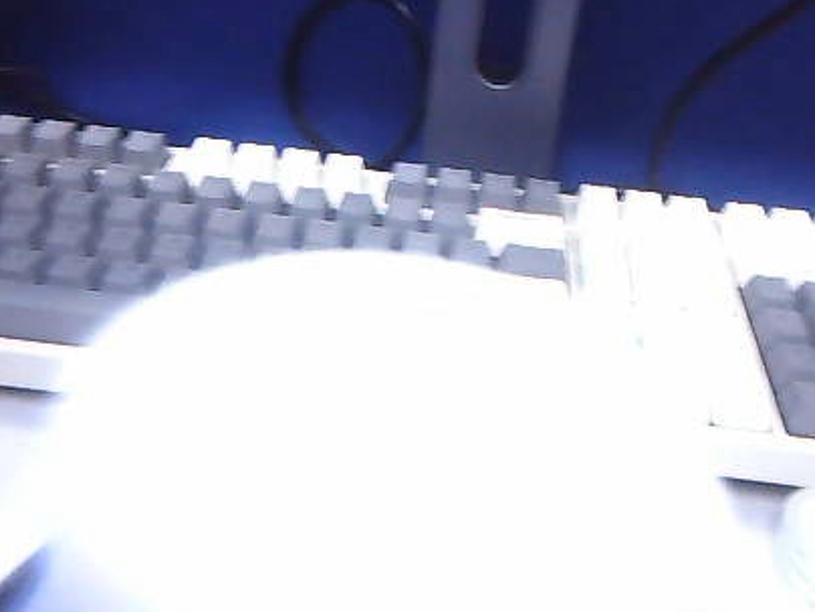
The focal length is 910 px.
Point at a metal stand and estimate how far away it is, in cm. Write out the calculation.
Position in the image: (487, 126)
Edge pixels: (435, 38), (569, 56)
Span in pixels = sqrt((569 - 435)^2 + (56 - 38)^2) = 135 px
Actual span: about 6.3 cm
Distance from the camera = focal length * actual span / span in pixels = 910 * 6.3 / 135 = 42.5 cm
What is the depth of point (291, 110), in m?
0.509
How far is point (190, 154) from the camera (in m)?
0.404
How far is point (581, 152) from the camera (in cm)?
48.3
